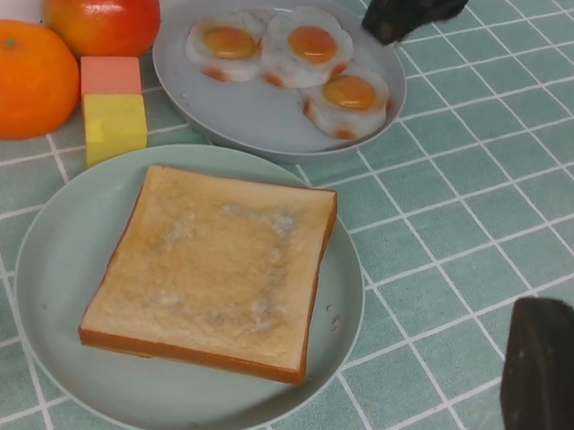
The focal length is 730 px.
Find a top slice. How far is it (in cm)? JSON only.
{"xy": [205, 295], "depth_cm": 36.5}
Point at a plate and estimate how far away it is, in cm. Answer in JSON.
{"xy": [169, 398], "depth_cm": 35.7}
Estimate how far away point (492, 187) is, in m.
0.50
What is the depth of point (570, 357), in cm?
9.6
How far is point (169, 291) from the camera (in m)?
0.36
